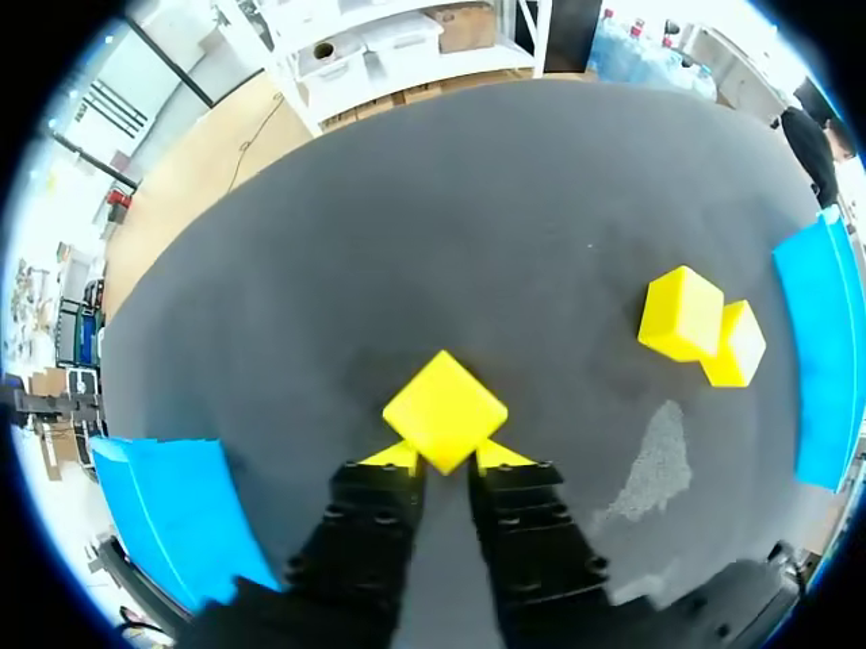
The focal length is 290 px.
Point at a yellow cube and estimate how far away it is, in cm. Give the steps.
Location: (443, 413)
Endpoints: (411, 381), (478, 445)
Size in the image = √((478 - 411)² + (445 - 381)²) = 93 px
Real size ≈ 3.3 cm
Depth = focal length · real size / size in the image = 290 · 3.3 / 93 = 10.3 cm
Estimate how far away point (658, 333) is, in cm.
9.5
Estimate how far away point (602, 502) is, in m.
0.104
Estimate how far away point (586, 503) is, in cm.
10.5
